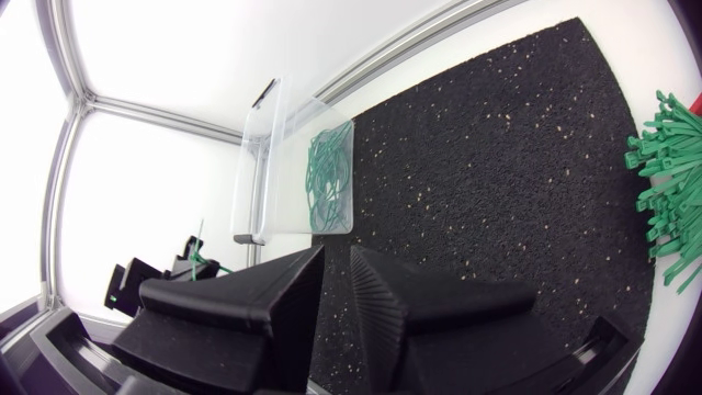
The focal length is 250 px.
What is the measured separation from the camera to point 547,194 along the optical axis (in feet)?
0.655

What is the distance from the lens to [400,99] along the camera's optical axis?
0.403m

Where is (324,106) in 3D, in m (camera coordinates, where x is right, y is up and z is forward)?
(-0.030, 0.145, 0.447)

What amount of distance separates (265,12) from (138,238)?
0.735m

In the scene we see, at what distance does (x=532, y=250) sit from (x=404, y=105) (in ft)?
0.975

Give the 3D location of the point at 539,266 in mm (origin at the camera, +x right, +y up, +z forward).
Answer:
(211, -86, 193)

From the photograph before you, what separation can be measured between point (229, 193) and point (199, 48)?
51.8cm

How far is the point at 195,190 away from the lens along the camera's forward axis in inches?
29.25

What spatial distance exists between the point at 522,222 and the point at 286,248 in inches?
22.40

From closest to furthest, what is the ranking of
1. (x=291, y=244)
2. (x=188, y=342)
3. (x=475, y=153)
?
(x=188, y=342) → (x=475, y=153) → (x=291, y=244)

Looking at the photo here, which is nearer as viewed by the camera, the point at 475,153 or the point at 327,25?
the point at 475,153

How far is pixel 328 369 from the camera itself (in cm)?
41.4

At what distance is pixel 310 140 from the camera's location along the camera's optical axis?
0.416 metres

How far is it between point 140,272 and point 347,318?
13.58 inches

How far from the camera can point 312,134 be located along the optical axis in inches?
16.52

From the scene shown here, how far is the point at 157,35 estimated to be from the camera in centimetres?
36.0

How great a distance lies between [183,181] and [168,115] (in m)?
0.234

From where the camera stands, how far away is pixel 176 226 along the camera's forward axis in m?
0.678

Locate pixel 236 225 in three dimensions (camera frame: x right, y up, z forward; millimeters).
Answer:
(-204, -79, 454)

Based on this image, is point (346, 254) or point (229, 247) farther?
point (229, 247)

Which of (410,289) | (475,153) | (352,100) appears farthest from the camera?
(352,100)

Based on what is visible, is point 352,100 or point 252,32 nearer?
point 252,32

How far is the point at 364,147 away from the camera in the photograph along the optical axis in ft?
1.510
